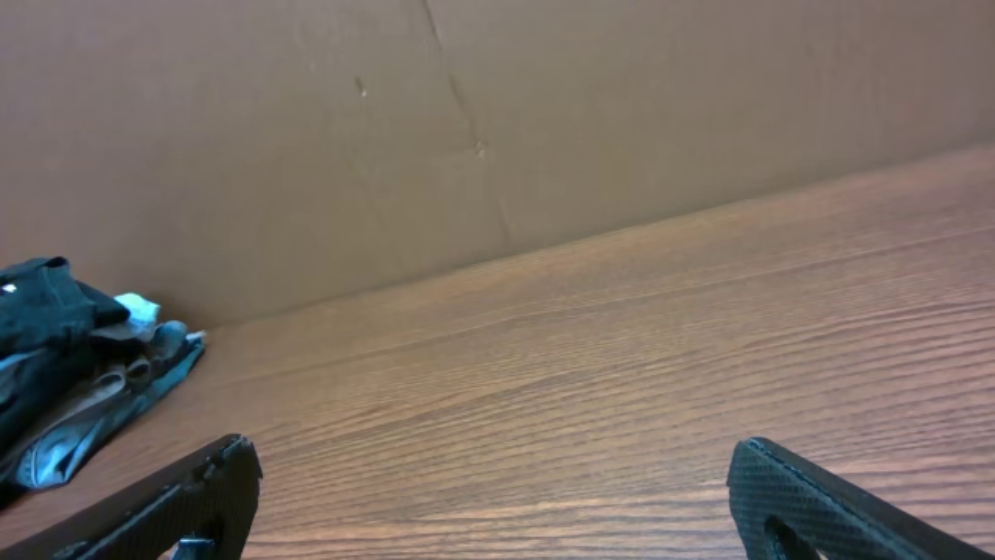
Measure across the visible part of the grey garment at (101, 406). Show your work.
True size ~ 6.6 cm
Endpoints: (82, 384), (121, 429)
Size in the image = sqrt((121 - 82)**2 + (429 - 384)**2) = 60 px
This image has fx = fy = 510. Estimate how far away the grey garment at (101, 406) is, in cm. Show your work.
Distance from the camera = focal length * true size / size in the image = 510 * 6.6 / 60 = 56.1 cm
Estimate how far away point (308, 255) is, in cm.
67.7
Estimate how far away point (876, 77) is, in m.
0.525
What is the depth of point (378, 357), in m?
0.528
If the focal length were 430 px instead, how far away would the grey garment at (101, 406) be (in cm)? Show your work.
Distance from the camera = focal length * true size / size in the image = 430 * 6.6 / 60 = 47.3 cm
